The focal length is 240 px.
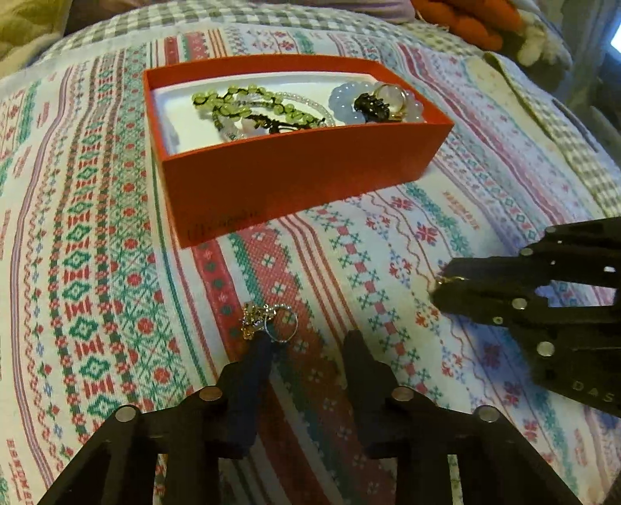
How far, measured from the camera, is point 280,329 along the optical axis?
0.384ft

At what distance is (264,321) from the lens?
4.62 inches

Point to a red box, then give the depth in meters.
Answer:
(295, 175), 0.132 meters

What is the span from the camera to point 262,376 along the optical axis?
8.6cm

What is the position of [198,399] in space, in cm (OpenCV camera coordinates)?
(-3.2, 4.1, 6.8)

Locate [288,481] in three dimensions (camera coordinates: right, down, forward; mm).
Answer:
(-9, 87, 82)

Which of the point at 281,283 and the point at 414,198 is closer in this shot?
the point at 281,283

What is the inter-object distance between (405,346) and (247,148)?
114mm

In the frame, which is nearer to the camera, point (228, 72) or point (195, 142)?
point (195, 142)

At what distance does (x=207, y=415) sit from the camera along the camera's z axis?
2.52 inches

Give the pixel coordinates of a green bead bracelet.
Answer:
[245, 110]

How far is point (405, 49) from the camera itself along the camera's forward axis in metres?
0.299

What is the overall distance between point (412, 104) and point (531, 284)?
0.463 feet

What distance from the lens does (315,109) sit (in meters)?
0.157

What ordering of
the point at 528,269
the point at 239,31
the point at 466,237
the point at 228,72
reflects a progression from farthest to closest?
the point at 239,31 → the point at 466,237 → the point at 228,72 → the point at 528,269

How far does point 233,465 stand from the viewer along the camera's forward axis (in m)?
0.082

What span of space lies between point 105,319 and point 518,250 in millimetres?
268

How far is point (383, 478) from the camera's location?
88 mm

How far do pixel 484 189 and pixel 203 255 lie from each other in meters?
0.226
